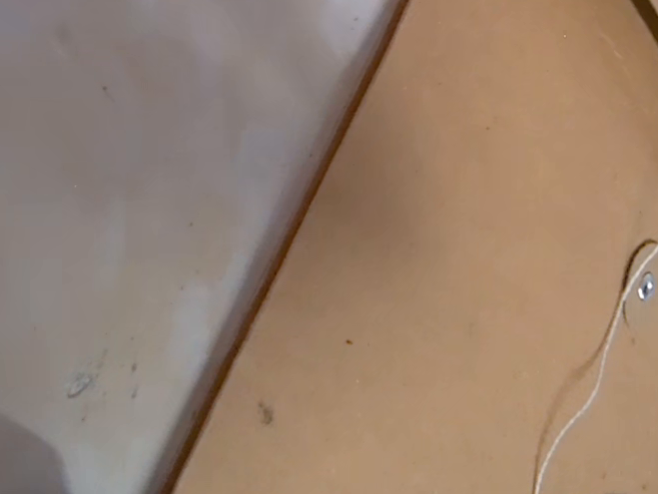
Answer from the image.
the surface at x=614, y=294 behind the surface at x=183, y=128 (depth)	8.0 centimetres
the round button at x=646, y=289 depth	18.6 centimetres
the surface at x=286, y=33 depth value	10.3 centimetres
